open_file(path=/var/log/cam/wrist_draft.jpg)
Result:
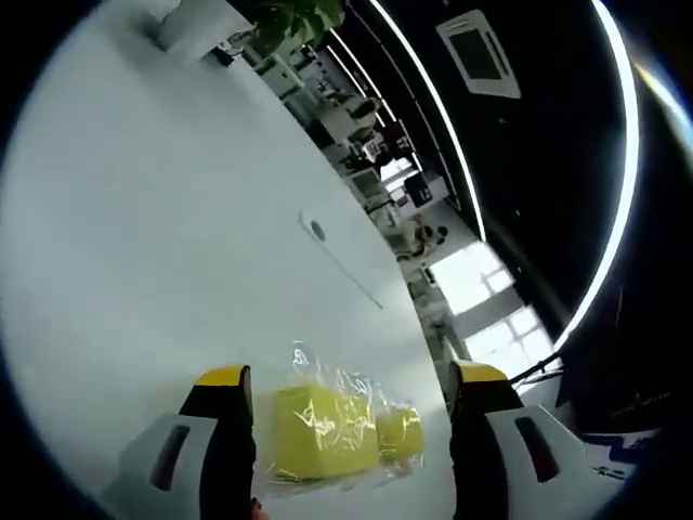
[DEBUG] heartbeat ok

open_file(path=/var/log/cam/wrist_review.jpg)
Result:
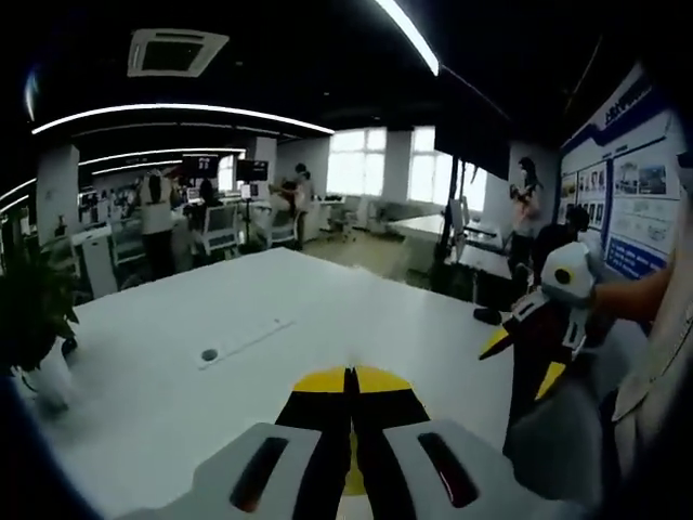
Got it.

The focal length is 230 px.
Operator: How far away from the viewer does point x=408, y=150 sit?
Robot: 4.526 meters
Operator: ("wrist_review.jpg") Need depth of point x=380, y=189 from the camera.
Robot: 5.097 meters
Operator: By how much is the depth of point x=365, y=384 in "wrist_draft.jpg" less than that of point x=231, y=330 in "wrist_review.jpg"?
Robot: 0.243 meters
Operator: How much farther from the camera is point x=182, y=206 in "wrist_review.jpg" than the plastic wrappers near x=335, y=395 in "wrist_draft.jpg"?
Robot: 2.427 meters
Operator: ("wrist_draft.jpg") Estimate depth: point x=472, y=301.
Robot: 4.646 meters
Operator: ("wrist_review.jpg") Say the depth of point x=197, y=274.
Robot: 0.824 meters
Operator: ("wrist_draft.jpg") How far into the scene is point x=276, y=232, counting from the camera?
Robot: 0.280 meters
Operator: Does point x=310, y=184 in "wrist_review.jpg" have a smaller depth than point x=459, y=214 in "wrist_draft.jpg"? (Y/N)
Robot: Y
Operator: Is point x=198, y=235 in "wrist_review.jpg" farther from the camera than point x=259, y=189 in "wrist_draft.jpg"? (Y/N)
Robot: Y
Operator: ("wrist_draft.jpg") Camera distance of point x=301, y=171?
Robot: 0.497 meters
